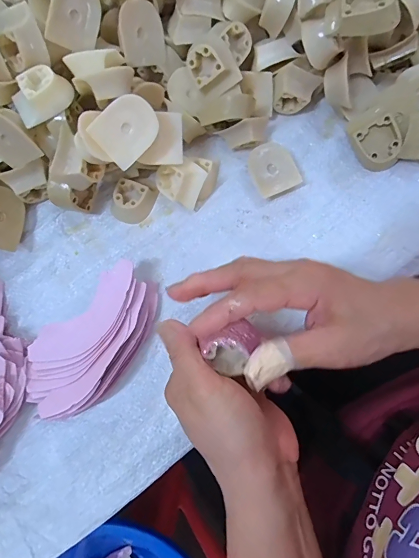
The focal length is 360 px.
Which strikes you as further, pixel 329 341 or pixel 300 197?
pixel 300 197

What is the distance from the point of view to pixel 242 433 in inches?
8.11

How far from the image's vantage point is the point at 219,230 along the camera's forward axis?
14.05 inches

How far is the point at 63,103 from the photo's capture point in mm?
291

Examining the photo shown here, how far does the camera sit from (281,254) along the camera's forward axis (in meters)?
0.351

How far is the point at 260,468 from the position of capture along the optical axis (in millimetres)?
204

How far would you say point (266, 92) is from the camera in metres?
0.358

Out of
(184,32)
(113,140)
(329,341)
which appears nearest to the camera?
(329,341)

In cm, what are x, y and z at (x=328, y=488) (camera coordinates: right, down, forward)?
(10.0, 17.8, 31.3)

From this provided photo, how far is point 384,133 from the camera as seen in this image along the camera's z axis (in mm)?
349

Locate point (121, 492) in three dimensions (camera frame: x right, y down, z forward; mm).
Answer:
(-74, 179, 301)

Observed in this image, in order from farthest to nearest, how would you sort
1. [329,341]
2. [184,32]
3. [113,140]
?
[184,32], [113,140], [329,341]

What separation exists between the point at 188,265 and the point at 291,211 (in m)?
0.114

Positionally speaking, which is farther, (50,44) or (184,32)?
(184,32)

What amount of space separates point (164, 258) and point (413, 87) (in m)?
0.287

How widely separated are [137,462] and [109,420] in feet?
0.140

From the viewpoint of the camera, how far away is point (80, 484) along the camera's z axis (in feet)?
0.989

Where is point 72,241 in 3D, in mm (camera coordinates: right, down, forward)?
(-136, -37, 354)

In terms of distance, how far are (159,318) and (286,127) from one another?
0.234 metres

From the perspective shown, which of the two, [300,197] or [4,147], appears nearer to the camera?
[4,147]

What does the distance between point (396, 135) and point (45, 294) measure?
0.363m

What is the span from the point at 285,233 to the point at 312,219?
3.0 cm

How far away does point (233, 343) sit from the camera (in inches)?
9.08
